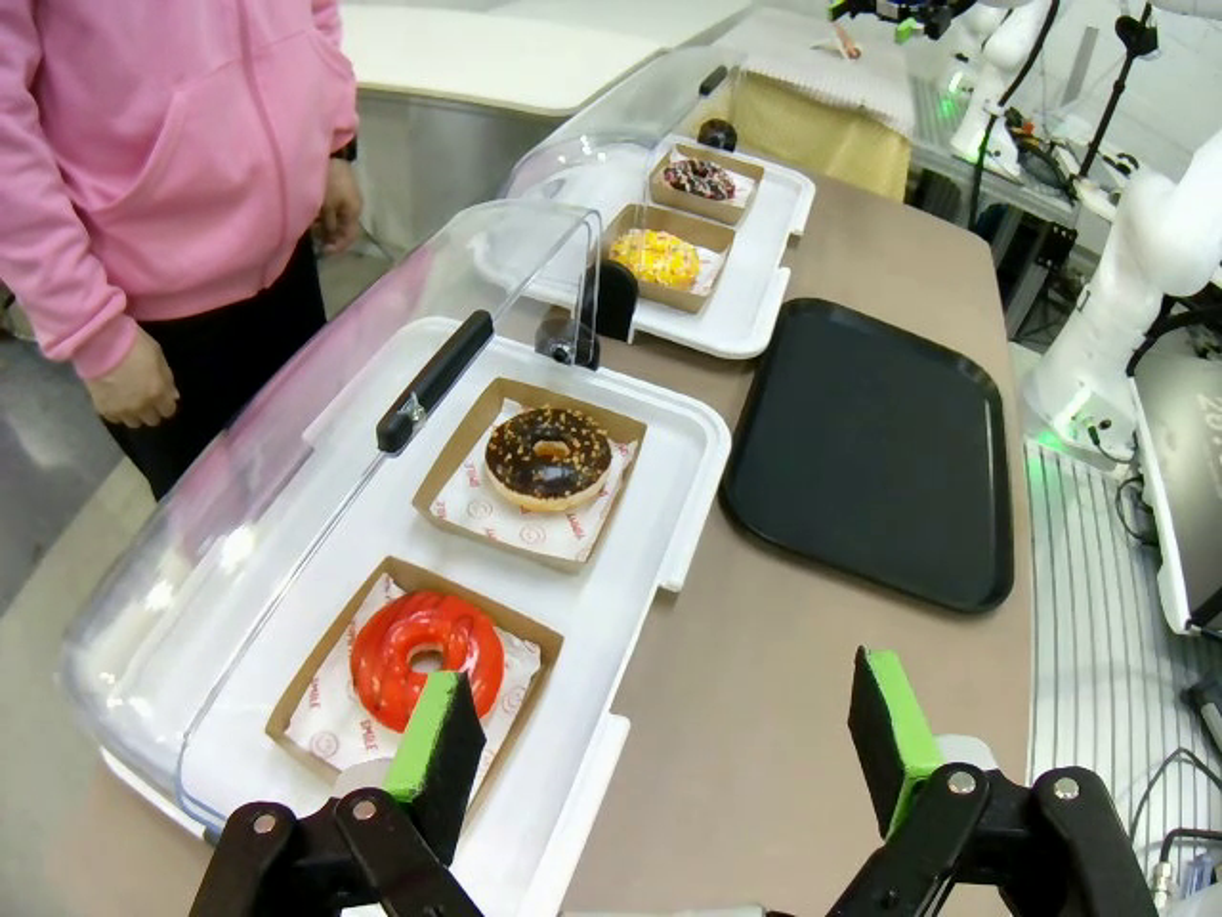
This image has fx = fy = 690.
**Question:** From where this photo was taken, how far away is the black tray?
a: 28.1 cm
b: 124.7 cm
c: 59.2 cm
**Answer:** c

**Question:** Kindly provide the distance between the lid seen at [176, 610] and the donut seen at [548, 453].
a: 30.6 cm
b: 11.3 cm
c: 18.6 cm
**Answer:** a

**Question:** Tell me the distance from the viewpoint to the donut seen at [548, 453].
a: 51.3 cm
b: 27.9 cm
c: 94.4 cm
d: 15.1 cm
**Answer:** a

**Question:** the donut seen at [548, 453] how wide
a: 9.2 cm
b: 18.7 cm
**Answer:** a

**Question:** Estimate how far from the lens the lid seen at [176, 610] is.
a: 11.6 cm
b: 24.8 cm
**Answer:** b

